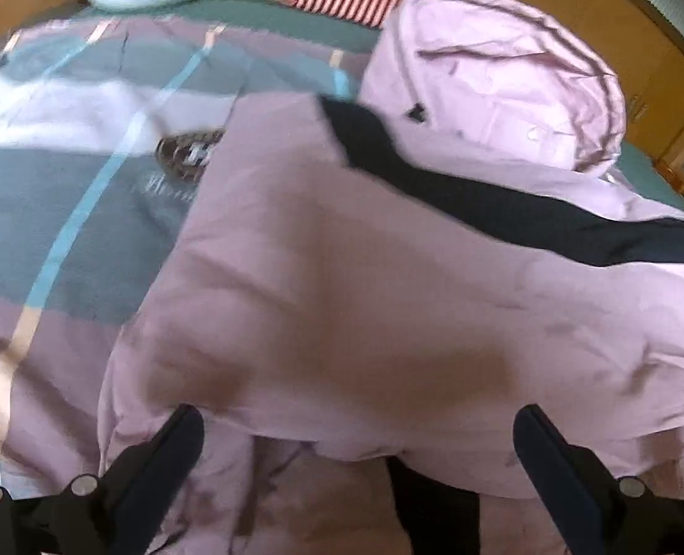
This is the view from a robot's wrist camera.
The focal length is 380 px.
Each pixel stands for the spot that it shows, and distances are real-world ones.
> I'd like to know the distance between point (301, 491) and point (326, 126).
It's about 21.1 centimeters.
> If I drew a straight line from point (174, 106) to point (554, 452), how long would it be?
Around 41.3 centimeters, point to point.
> Which is closer to where the photo was taken from, point (301, 491) or point (554, 452)?
Going with point (554, 452).
> how far away is point (57, 386) from the camera in this shot
Close to 15.9 centimeters.
